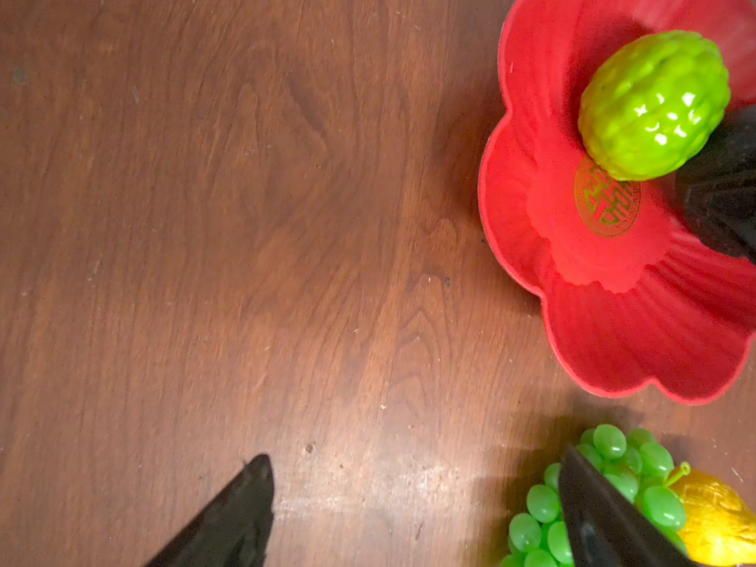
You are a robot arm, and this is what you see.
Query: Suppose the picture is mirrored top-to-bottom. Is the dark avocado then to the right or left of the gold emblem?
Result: right
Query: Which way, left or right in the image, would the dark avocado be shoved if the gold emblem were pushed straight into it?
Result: right
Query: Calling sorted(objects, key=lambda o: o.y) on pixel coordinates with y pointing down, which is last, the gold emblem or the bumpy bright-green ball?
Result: the gold emblem
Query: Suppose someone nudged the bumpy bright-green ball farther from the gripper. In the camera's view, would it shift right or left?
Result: right
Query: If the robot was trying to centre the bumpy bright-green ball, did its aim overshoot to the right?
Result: no
